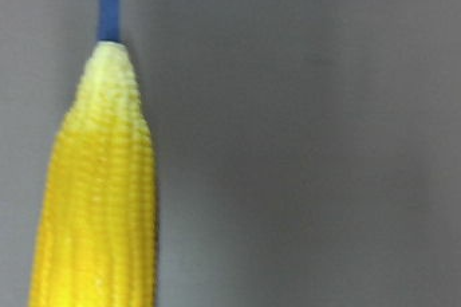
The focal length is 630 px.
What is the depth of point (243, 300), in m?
0.304
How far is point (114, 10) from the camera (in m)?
0.272
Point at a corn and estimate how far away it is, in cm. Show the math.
Location: (94, 262)
Edges: (33, 262), (154, 272)
Size in the image = √((154 - 33)² + (272 - 262)²) = 121 px
Real size ≈ 5.0 cm
Depth = focal length · real size / size in the image = 630 · 5.0 / 121 = 26.0 cm
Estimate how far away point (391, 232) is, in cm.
30.6
